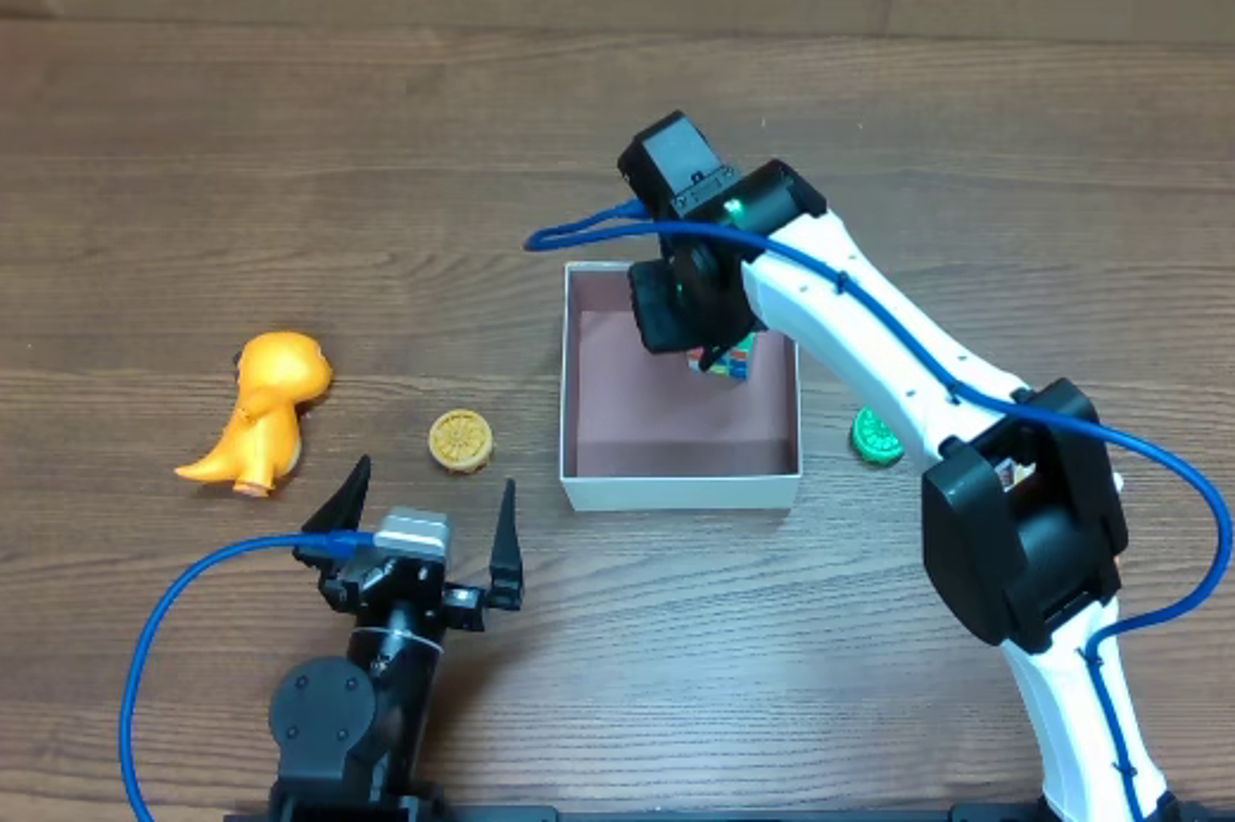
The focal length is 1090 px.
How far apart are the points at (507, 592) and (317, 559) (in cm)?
12.2
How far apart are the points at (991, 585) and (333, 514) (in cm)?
42.4
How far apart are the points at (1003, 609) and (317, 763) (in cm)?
36.9
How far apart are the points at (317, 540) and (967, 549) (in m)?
0.413
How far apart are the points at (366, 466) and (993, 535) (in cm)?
44.2
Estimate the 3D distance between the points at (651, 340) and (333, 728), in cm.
34.5
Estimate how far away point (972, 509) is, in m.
0.512
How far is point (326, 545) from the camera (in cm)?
69.0
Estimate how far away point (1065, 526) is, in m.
0.560
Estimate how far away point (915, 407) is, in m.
0.547
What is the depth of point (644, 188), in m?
0.718
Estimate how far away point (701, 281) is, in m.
0.645
